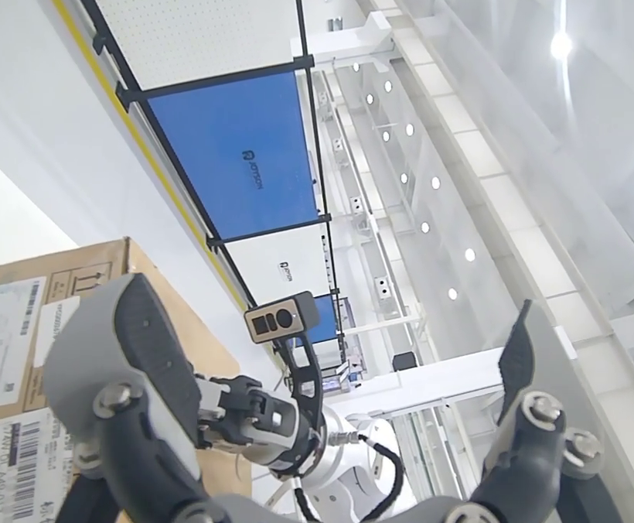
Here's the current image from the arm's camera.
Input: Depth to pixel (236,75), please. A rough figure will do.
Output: Looks like 2.4 meters.
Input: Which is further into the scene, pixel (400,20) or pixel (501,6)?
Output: Pixel (400,20) is more distant.
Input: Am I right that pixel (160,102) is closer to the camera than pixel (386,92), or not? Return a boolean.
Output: True
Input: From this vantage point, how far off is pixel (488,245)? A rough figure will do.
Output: 9.7 meters or so.
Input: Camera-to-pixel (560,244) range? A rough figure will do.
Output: 8.6 meters.
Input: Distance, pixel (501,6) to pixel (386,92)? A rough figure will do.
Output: Roughly 3.7 meters in a straight line.
